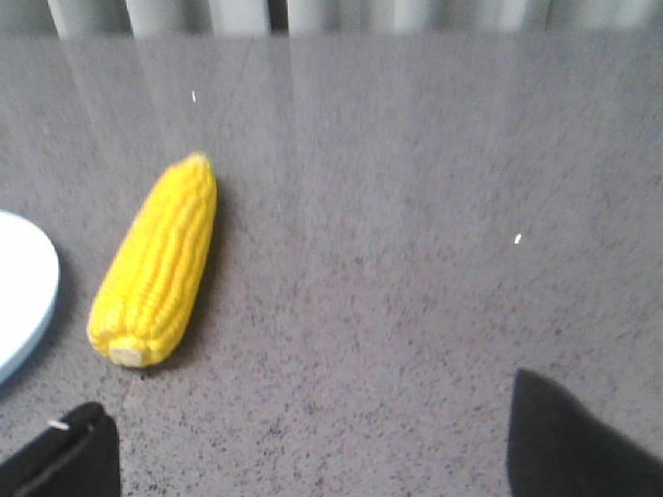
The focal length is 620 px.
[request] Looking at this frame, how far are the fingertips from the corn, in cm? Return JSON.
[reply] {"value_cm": 23.7}
